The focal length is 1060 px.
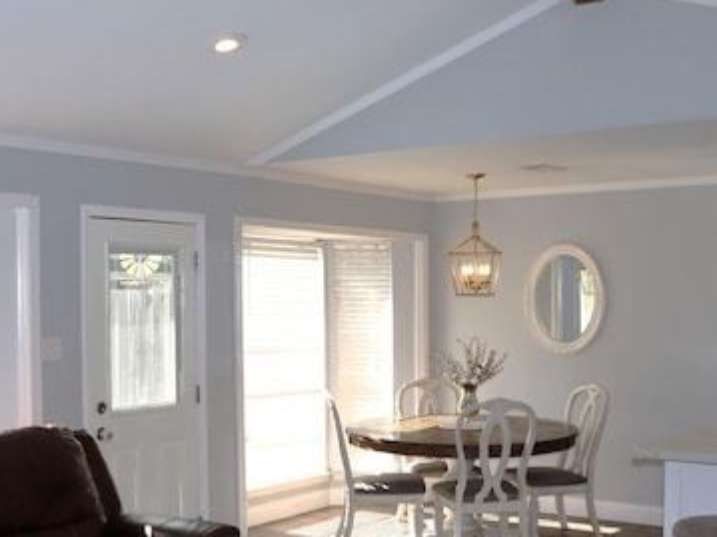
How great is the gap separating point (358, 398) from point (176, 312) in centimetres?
233

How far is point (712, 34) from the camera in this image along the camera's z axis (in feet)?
15.8

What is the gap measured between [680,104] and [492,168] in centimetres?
173

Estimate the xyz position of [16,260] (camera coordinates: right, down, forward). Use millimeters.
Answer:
(-1670, -40, 5144)

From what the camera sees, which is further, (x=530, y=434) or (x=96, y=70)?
(x=530, y=434)

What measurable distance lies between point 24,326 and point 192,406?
1264 mm

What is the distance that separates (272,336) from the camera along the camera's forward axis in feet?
24.6

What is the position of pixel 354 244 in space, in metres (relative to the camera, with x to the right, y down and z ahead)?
(-0.03, -0.18, 7.98)

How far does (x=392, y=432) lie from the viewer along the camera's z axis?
6.10 meters

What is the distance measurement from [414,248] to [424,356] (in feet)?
2.69

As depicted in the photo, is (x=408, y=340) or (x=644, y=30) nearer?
(x=644, y=30)

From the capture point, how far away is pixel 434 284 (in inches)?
323

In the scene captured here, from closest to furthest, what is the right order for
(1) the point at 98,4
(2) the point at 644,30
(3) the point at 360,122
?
1. (1) the point at 98,4
2. (2) the point at 644,30
3. (3) the point at 360,122

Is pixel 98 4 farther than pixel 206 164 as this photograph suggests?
No

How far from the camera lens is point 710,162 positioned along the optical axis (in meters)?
6.34

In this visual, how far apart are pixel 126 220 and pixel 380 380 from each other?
2859 mm

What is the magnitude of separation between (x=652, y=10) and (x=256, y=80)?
1866mm

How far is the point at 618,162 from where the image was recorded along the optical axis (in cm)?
637

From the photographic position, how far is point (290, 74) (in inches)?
208

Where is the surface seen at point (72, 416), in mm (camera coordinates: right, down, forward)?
(-1455, 752, 5330)

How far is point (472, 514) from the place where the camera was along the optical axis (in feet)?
19.1

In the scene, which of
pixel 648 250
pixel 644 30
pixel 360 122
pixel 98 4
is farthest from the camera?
pixel 648 250

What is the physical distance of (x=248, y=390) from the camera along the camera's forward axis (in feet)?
24.0
